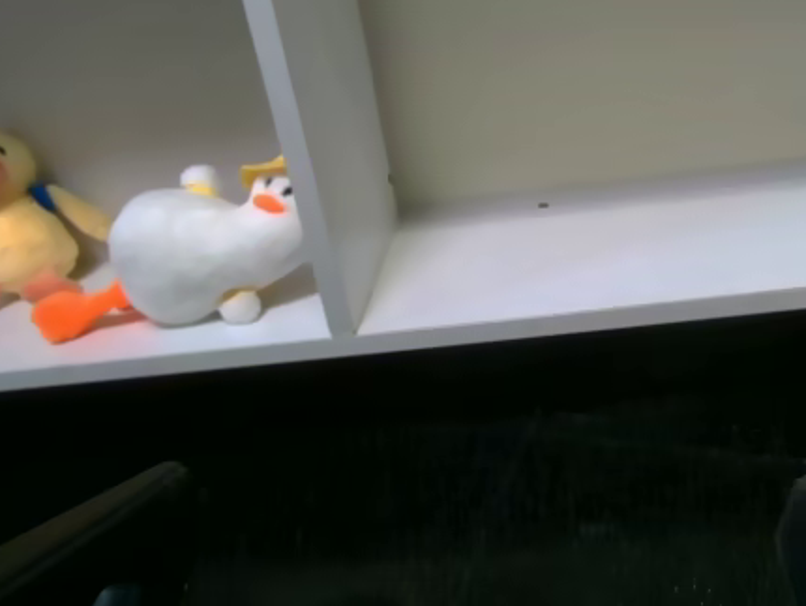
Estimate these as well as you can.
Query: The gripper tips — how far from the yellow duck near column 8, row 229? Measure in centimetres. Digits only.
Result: 43.3
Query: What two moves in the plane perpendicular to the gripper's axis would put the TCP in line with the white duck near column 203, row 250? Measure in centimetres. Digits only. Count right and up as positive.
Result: -15.9, -6.4
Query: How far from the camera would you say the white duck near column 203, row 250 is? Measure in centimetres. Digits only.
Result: 33.0
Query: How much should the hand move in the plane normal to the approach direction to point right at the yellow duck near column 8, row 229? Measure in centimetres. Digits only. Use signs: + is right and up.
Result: -31.6, -7.8
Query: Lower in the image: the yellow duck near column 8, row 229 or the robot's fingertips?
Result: the robot's fingertips
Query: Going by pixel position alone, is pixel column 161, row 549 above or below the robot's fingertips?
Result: below
